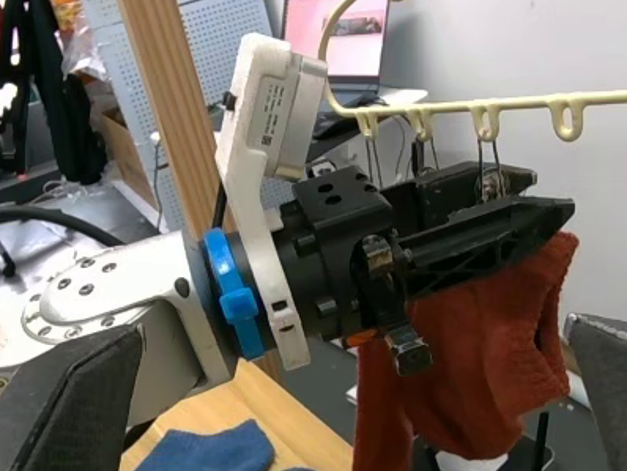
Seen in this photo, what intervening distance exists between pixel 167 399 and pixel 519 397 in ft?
0.55

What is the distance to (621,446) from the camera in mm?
89

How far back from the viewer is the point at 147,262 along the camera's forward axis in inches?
8.38

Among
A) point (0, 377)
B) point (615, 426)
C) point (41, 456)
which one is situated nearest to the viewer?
point (41, 456)

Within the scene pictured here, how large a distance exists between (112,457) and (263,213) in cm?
13.5

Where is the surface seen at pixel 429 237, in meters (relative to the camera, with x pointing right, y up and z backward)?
(0.042, -0.001, -0.224)

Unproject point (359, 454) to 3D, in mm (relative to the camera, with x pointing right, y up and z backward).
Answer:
(27, -127, -351)

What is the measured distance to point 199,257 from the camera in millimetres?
222

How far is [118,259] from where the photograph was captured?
0.720ft

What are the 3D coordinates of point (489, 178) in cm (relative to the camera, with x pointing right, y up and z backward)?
(7.2, 2.3, -25.6)

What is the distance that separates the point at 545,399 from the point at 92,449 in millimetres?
252

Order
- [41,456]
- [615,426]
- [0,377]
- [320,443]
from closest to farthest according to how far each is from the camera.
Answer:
[41,456] → [615,426] → [0,377] → [320,443]

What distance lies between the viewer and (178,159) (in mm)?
552

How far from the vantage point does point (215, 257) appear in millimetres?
216

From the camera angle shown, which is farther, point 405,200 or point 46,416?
point 405,200

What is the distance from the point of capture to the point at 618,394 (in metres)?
0.09

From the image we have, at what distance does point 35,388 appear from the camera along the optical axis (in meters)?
0.07

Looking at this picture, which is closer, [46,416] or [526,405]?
[46,416]

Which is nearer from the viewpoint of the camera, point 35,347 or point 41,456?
point 41,456

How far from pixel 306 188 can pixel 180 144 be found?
1.144ft

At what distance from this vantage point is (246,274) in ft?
0.70

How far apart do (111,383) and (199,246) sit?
14.2cm
